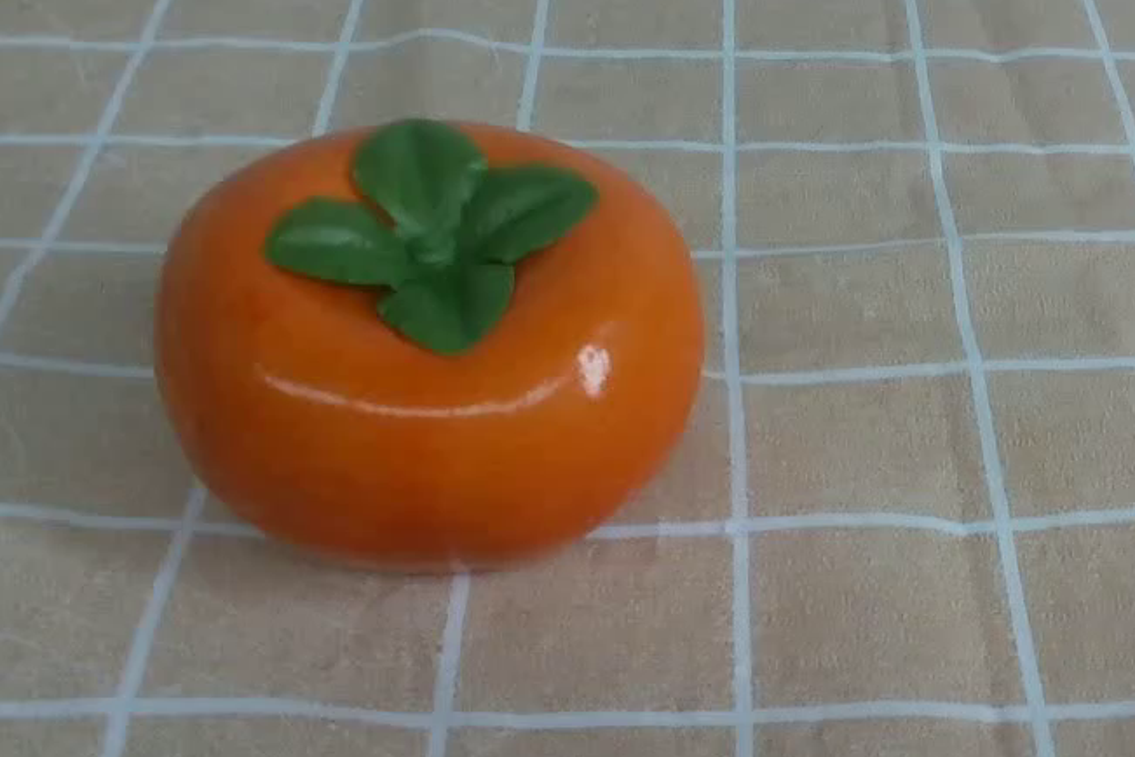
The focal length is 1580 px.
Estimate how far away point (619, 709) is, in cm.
25.4
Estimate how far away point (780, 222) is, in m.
0.348
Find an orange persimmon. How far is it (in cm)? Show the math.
Location: (426, 342)
Edge pixels: (156, 345), (701, 345)
Span in the image = 701 - 156 = 545 px
Physical span ~ 8.7 cm
Distance from the camera = focal length * physical span / span in the image = 1580 * 8.7 / 545 = 25.2 cm
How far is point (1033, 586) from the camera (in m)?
0.275
